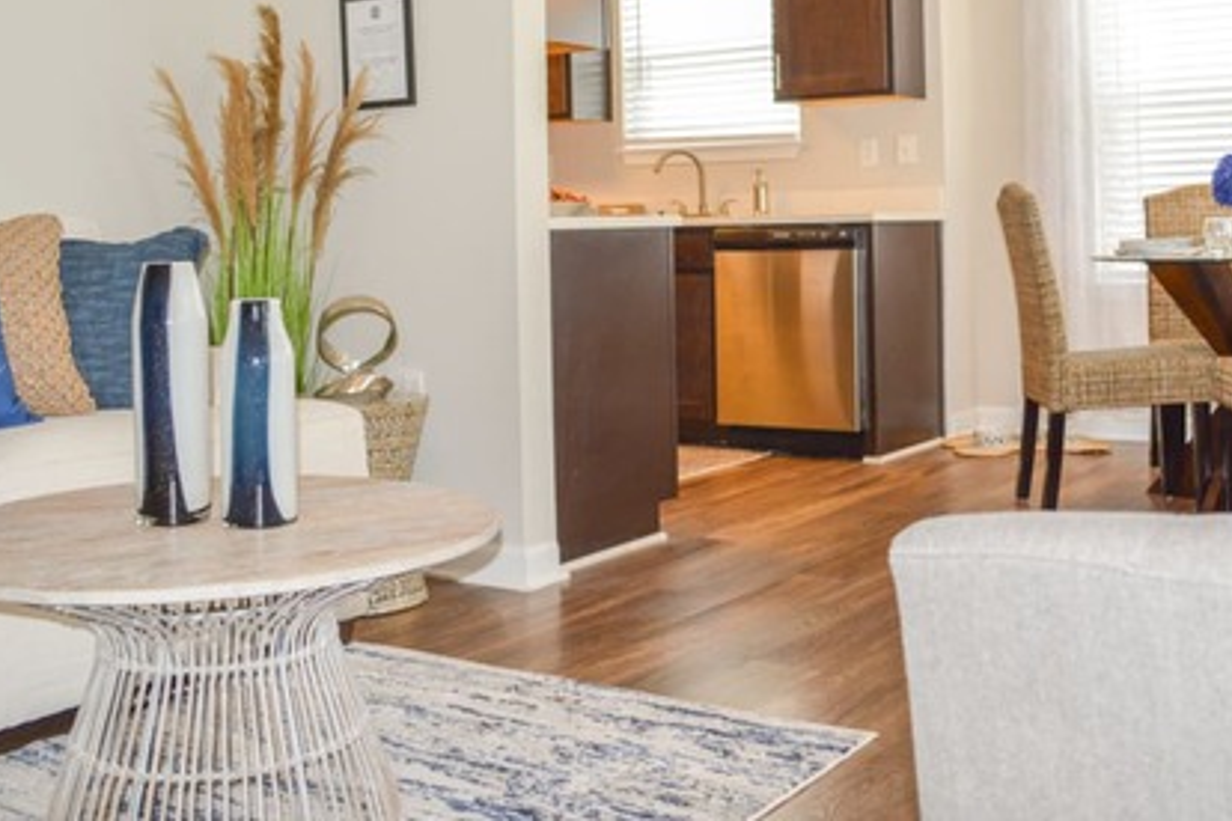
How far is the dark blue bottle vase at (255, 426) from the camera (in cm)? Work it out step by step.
Edge pixels: (259, 297), (259, 529)
Physical size ≈ 29.9 cm
Apparent size = 529 - 297 = 232 px
Focal length ≈ 1540 px
Depth = focal length × physical size / apparent size = 1540 × 29.9 / 232 = 198.5 cm
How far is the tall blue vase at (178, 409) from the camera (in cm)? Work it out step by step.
Edge pixels: (168, 261), (175, 526)
Physical size ≈ 34.6 cm
Apparent size = √((175 - 168)² + (526 - 261)²) = 265 px
Depth = focal length × physical size / apparent size = 1540 × 34.6 / 265 = 201.1 cm
